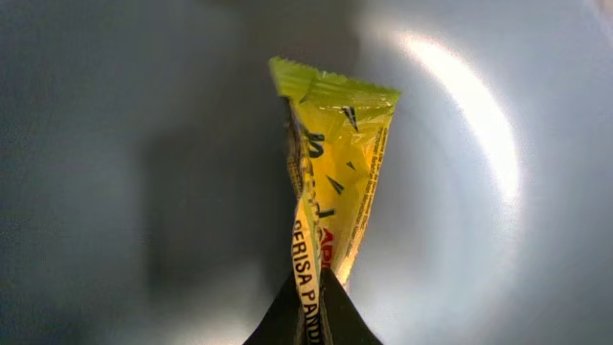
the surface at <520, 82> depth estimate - 116 mm
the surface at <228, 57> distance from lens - 111 mm
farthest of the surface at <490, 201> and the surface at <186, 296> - The surface at <490, 201>
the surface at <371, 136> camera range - 107 mm
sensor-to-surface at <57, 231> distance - 98 mm
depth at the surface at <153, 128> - 105 mm
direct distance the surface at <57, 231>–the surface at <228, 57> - 80 mm
